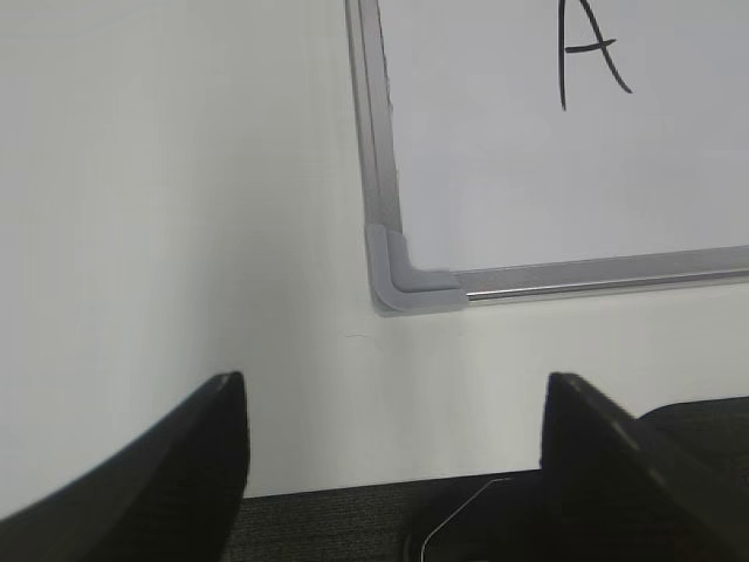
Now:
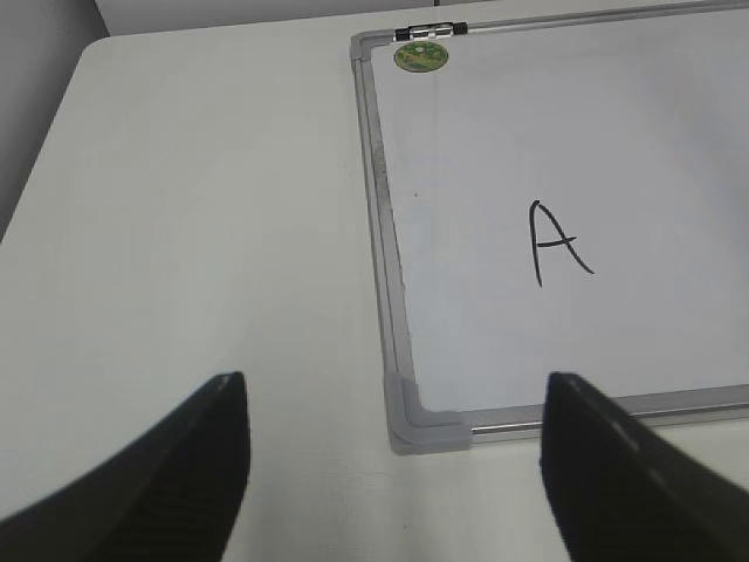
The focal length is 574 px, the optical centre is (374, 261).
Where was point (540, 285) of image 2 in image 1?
[563, 107]
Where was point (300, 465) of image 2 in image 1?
[269, 330]
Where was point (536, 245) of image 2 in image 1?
[564, 50]
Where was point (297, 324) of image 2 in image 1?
[257, 156]
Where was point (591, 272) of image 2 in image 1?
[628, 90]
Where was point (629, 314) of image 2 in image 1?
[666, 149]
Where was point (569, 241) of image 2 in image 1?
[606, 46]
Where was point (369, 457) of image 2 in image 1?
[348, 321]
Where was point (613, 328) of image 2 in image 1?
[645, 168]
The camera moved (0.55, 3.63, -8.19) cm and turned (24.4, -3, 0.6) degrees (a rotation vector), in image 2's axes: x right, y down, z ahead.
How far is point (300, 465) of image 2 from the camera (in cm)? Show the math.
In image 1: (269, 330)
Lens distortion: small
Without the rotation = (269, 330) rotated by (-24.4, 3, -0.6) degrees = (288, 609)
Parallax in y = 609 - 465 = 144 px
Pixels from centre = 609 - 261 = 348 px
Depth = (focal length * move down - pixels from centre * move ahead) / parallax = (574 * 3.63 - 348 * (-8.19)) / 144 = (2083.62 - (-2850.12)) / 144 = 4933.74 / 144 = 34.3 cm
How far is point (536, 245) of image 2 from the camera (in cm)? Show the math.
In image 1: (564, 50)
Lens distortion: small
Without the rotation = (564, 50) rotated by (-24.4, 3, -0.6) degrees = (585, 300)
Parallax in y = 300 - 245 = 55 px
Pixels from centre = 300 - 261 = 39 px
Depth = (focal length * move down - pixels from centre * move ahead) / parallax = (574 * 3.63 - 39 * (-8.19)) / 55 = (2083.62 - (-319.41)) / 55 = 2403.03 / 55 = 43.7 cm
